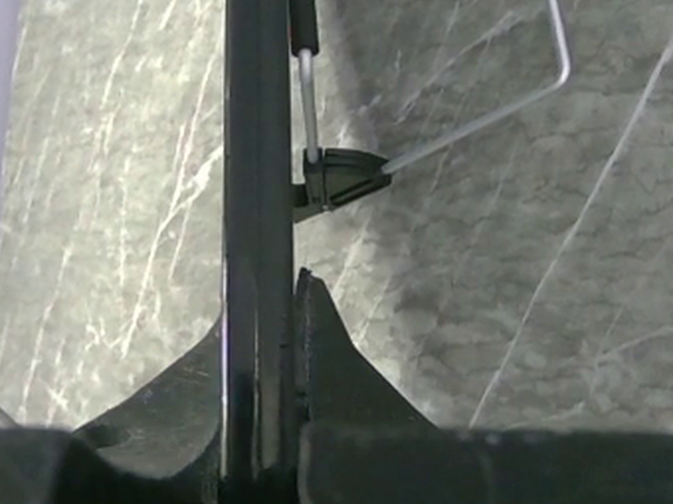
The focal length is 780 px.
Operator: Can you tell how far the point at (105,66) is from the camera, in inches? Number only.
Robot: 24.7
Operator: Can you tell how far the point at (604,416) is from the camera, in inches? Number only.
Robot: 11.9
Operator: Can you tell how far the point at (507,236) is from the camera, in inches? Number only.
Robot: 13.2
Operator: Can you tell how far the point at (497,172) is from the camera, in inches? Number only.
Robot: 13.4
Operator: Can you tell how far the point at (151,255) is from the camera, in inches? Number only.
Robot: 22.1
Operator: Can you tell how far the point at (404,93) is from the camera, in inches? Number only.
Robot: 15.0
